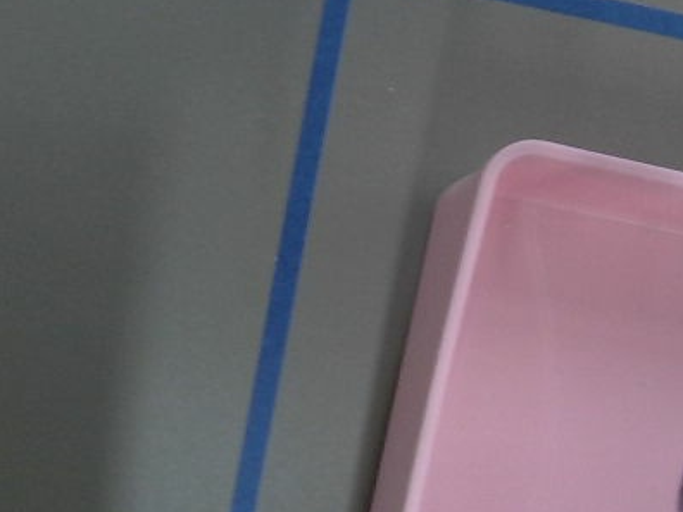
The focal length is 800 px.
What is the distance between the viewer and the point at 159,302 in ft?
1.060

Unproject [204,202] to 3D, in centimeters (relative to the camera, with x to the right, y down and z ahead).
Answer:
(-5.5, -2.1, 32.1)

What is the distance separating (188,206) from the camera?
321 millimetres

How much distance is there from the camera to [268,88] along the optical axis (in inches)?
12.59

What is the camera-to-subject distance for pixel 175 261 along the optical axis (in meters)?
0.322

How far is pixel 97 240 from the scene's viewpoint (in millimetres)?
319

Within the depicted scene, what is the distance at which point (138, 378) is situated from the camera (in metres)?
0.325

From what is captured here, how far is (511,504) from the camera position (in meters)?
0.339

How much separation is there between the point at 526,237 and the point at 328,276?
8.4 cm

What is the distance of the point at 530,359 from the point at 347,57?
5.77 inches

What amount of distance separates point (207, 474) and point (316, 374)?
0.061m

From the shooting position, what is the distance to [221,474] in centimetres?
33.1

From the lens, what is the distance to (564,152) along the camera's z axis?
22.5 cm

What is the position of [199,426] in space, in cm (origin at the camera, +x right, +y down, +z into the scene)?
(-5.8, 7.0, 32.8)

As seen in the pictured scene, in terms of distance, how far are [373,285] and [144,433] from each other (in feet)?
0.365

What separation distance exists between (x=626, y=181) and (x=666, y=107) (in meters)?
0.118

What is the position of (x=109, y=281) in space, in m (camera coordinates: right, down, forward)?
(-0.093, 0.010, 0.321)

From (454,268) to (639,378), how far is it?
0.148m
